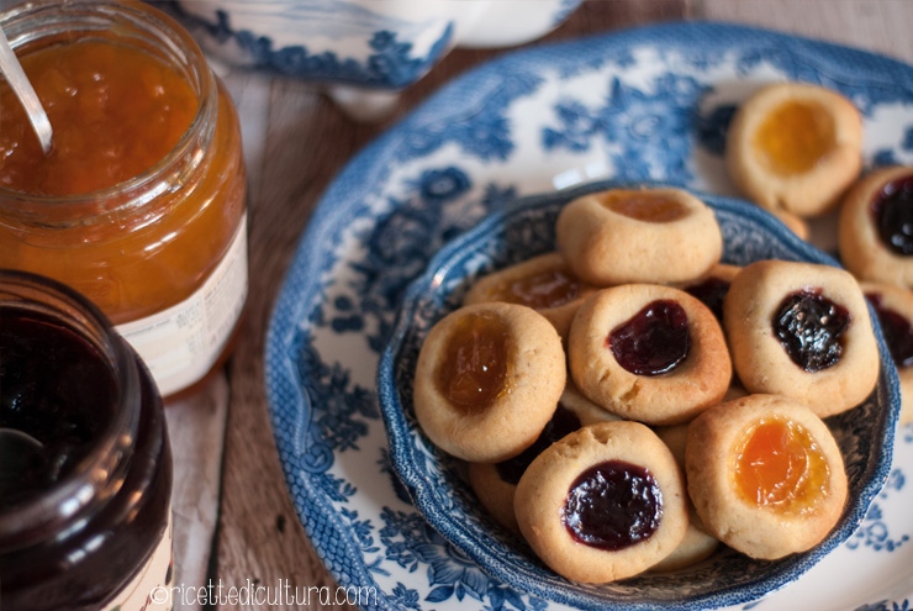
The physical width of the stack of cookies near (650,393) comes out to 10.9 cm.
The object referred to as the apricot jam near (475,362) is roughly 2.4 cm long.
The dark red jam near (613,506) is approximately 2.3 cm in width.
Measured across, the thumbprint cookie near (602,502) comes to 3.9 cm.
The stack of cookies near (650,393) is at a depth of 33.8 cm.
